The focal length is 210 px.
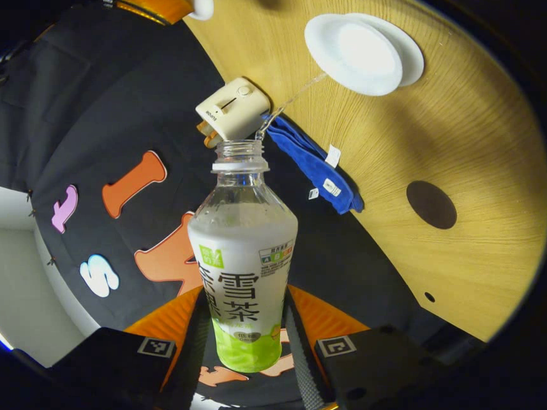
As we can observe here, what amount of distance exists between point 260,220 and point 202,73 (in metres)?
0.658

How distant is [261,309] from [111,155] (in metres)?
0.761

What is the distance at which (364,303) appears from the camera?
0.548 metres

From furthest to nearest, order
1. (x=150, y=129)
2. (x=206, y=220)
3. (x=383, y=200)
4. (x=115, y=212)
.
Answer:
1. (x=115, y=212)
2. (x=150, y=129)
3. (x=383, y=200)
4. (x=206, y=220)

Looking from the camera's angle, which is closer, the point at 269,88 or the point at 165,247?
the point at 269,88

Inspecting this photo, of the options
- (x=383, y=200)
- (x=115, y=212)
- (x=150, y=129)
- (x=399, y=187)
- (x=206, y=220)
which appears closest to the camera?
(x=206, y=220)

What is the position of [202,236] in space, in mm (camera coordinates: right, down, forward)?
(-32, 16, 86)

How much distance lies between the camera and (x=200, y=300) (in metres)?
0.112

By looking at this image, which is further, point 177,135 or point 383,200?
point 177,135

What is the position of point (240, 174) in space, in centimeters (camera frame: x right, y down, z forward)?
(-1.5, -1.7, 9.6)

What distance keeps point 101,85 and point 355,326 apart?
877 millimetres

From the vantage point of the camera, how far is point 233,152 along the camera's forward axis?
93mm

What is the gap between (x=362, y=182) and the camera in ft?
1.365

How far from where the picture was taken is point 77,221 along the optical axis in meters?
0.633

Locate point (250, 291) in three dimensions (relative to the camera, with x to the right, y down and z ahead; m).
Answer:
(-0.010, 0.049, 0.093)

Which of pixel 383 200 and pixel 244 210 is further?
pixel 383 200

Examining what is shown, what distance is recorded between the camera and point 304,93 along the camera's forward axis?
1.038ft

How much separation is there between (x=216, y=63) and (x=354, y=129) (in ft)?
1.559

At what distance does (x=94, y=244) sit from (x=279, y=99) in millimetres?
948

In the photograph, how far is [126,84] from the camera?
1.392 feet

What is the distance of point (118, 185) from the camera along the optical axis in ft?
1.996

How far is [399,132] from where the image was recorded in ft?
0.685

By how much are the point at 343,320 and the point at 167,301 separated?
27.55 inches
